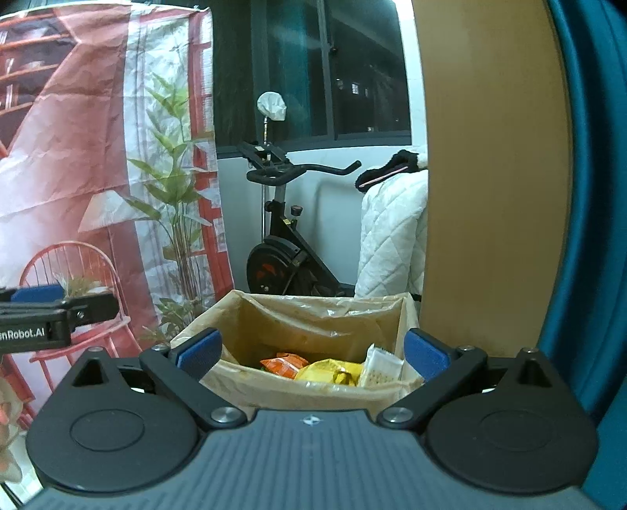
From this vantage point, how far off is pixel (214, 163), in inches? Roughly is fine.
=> 44
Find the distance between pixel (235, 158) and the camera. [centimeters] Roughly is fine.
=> 158
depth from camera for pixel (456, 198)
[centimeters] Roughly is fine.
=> 55
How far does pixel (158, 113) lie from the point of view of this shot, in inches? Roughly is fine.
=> 35
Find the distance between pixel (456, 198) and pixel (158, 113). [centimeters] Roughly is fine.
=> 103
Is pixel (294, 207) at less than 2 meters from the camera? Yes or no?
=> Yes.
